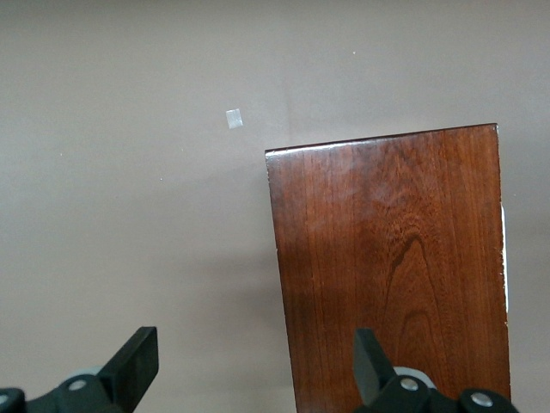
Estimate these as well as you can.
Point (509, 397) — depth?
39.2cm
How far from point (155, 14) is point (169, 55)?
7.1cm
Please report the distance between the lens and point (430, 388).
10.6cm
